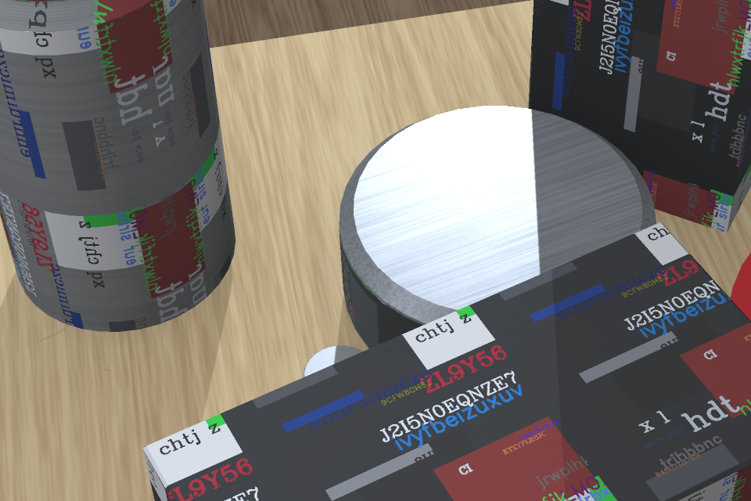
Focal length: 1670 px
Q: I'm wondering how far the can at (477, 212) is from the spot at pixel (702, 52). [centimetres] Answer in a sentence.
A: The real-world distance between the spot at pixel (702, 52) and the can at (477, 212) is approximately 7.3 cm.
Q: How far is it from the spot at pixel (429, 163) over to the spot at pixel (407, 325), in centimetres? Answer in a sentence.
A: The actual distance between the spot at pixel (429, 163) and the spot at pixel (407, 325) is close to 5.2 cm.
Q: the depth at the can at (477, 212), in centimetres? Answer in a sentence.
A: The can at (477, 212) is at a depth of 44.4 cm.
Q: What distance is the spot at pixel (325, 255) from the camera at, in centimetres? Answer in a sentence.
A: The depth at the spot at pixel (325, 255) is 48.3 cm.
